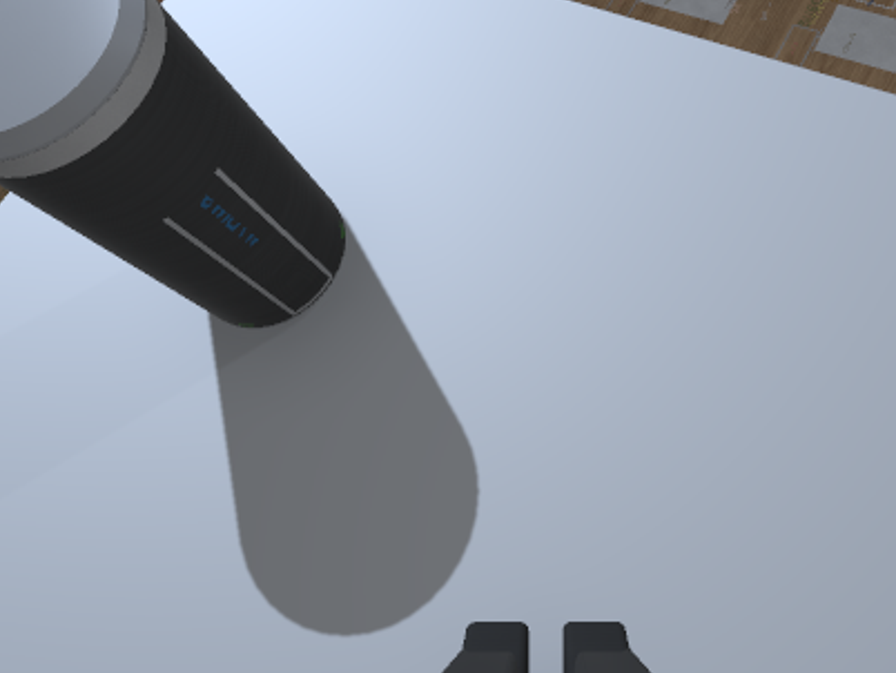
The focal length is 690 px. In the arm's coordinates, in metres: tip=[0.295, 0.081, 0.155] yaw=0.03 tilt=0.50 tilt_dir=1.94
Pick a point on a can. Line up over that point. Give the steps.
Can: at (128, 137)
Where the gripper would land: (619, 626)
Gap right in the image ~ -0.111 m
Gap up in the image ~ 0.119 m
Image right, in the arm's axes = (cos(yaw), sin(yaw)) = (cos(0.03), sin(0.03)) = (1.000, 0.030)
Image up, in the arm's axes = (-sin(yaw), cos(yaw)) = (-0.030, 1.000)
Move = gap right * image right + gap up * image up = -0.111 * (1.000, 0.030) + 0.119 * (-0.030, 1.000) = (-0.115, 0.116) m
Goal = tip + move = (0.295, 0.081) + (-0.115, 0.116) = (0.180, 0.197) m
Distance to move = sqrt((-0.115)**2 + 0.116**2) = 0.163 m
Lined up before the move (within 0.02 m)? 0.163 >= 0.02, so no
